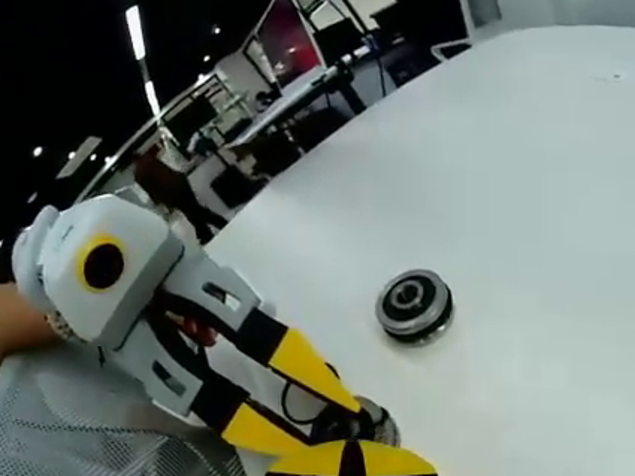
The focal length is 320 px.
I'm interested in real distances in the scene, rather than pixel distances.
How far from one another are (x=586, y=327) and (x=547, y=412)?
0.152 feet

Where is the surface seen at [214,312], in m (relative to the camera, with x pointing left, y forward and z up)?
(0.053, 0.152, -0.036)

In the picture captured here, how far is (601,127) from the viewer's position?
18.3cm

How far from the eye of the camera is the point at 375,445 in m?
0.089

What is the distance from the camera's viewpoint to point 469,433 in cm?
10.8

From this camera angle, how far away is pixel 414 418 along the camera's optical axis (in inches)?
5.15

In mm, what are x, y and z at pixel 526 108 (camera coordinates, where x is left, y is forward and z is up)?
(-223, 274, 154)

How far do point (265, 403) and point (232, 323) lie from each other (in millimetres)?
88

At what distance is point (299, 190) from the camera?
0.462 meters

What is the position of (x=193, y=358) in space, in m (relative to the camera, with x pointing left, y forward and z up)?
(0.068, 0.150, -0.062)

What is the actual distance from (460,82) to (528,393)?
49.7 centimetres

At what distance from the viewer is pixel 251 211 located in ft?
1.749

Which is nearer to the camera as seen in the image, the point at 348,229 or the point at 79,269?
the point at 79,269

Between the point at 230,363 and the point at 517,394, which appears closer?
the point at 517,394

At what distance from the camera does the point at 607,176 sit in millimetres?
150

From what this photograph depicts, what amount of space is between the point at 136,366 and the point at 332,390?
3.99 inches

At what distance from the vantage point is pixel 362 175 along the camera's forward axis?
14.50 inches

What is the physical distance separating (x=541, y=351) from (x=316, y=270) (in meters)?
0.196

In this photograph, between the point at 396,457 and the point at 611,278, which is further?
the point at 611,278

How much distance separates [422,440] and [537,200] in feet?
0.562

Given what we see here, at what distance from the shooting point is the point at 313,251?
1.004 ft

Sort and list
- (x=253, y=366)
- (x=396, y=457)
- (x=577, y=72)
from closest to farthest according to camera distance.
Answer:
(x=396, y=457), (x=253, y=366), (x=577, y=72)

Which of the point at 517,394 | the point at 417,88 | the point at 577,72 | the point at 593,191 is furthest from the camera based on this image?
the point at 417,88
